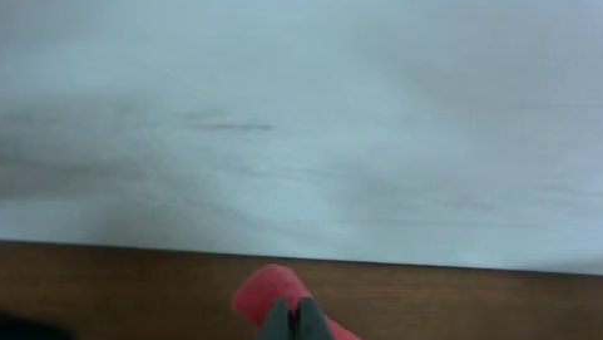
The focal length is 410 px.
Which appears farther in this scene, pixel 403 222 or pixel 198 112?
pixel 403 222

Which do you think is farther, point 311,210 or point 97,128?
point 311,210

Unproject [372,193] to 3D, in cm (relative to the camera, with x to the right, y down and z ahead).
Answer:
(4.0, 1.3, 23.0)

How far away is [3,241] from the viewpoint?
11.32 inches

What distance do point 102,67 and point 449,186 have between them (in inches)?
6.94

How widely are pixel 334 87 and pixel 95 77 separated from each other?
88 millimetres

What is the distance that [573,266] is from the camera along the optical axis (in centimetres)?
35.3

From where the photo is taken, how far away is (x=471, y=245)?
0.30 m

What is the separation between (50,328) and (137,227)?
0.09 m

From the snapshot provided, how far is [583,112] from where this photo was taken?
6.62 inches

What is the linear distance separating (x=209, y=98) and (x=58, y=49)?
0.176 feet

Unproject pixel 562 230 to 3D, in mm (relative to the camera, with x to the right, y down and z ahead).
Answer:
(180, 42, 279)

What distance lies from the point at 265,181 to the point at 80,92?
96 mm

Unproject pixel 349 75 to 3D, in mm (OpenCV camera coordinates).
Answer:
(17, -34, 150)

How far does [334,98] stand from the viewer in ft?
0.53

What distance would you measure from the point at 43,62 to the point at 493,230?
273 millimetres

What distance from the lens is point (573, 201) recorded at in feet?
0.79

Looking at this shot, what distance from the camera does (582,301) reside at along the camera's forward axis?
14.24 inches

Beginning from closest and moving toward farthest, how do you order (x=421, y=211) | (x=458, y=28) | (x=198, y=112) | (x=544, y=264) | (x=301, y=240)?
1. (x=458, y=28)
2. (x=198, y=112)
3. (x=421, y=211)
4. (x=301, y=240)
5. (x=544, y=264)

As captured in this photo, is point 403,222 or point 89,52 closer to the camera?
point 89,52

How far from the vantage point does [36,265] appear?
28.5cm

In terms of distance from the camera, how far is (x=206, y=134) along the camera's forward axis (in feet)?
0.59

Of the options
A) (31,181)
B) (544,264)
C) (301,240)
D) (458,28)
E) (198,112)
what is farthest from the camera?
(544,264)
